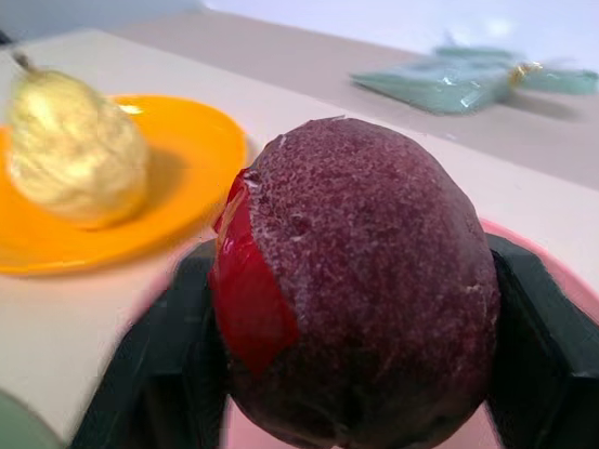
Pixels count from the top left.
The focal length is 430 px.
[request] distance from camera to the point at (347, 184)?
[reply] Approximately 63 mm.
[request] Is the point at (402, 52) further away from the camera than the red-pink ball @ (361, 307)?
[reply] Yes.
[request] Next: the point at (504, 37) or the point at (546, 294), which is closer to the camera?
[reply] The point at (546, 294).
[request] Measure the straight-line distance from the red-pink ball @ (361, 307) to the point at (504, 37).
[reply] Approximately 449 mm.
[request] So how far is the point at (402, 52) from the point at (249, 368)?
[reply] Approximately 492 mm.
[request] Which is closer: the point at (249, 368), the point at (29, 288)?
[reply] The point at (249, 368).
